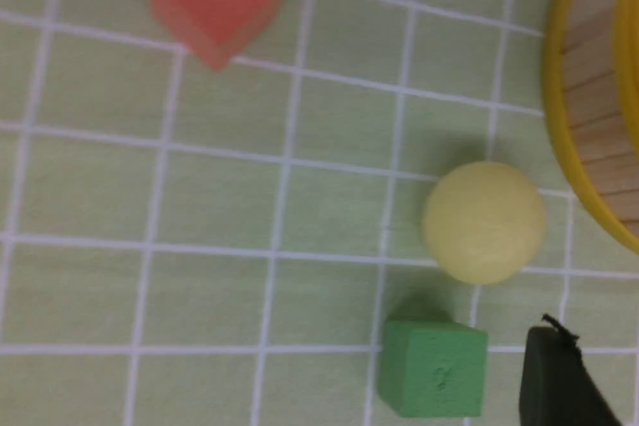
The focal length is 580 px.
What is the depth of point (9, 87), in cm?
21.7
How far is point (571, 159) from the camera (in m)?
0.283
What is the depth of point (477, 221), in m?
0.241
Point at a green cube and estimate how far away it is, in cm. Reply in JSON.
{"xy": [433, 354], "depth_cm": 23.2}
